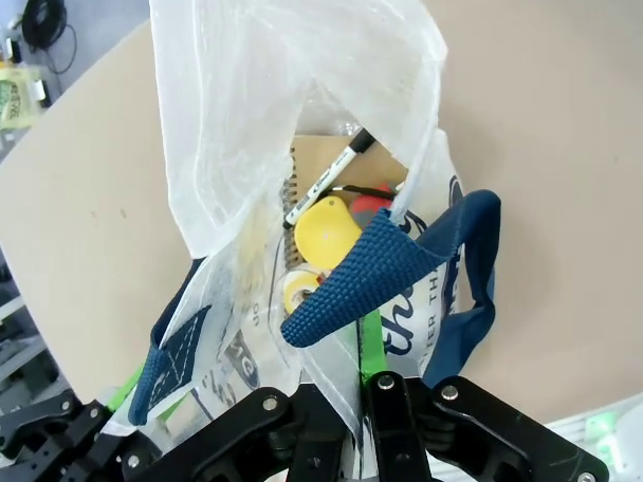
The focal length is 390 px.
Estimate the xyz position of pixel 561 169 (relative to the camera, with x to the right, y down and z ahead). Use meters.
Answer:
(0.215, -0.065, 0.297)

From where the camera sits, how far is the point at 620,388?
313 millimetres

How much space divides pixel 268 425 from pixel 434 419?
44mm

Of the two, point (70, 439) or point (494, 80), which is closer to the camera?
point (70, 439)

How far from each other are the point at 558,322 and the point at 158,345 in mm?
361

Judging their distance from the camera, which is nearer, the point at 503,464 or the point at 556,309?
the point at 503,464

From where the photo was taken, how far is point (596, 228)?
296 millimetres

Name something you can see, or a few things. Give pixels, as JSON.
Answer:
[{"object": "black-and-white marker pen", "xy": [325, 180]}, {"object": "yellow disc", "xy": [329, 227]}, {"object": "brown card", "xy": [325, 154]}]

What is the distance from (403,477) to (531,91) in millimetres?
332

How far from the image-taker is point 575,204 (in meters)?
0.299

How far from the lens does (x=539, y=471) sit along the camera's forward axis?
65 millimetres

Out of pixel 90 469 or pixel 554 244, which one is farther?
pixel 554 244

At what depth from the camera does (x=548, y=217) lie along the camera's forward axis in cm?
31.0

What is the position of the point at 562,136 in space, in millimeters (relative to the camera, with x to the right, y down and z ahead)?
(214, -94, 290)

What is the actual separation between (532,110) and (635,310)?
226 millimetres

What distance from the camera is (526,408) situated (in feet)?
1.160

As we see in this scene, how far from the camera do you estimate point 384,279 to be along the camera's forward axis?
0.103m

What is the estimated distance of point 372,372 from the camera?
4.31 inches
